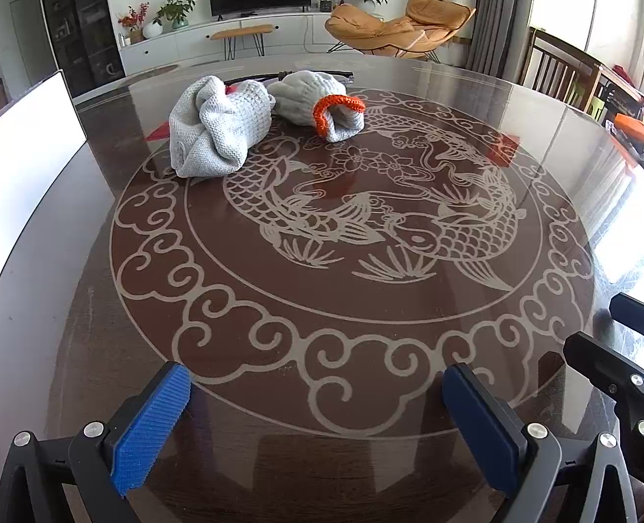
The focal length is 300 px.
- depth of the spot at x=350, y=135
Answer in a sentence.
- The spot at x=350, y=135 has a depth from the camera of 219mm.
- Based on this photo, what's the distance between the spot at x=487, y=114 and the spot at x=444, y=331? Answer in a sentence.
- The straight-line distance between the spot at x=487, y=114 and the spot at x=444, y=331 is 305mm.
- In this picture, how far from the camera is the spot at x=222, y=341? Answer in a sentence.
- The depth of the spot at x=222, y=341 is 121mm.
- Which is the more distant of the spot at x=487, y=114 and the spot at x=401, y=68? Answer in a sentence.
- Comparing the spot at x=401, y=68 and the spot at x=487, y=114, the more distant object is the spot at x=401, y=68.
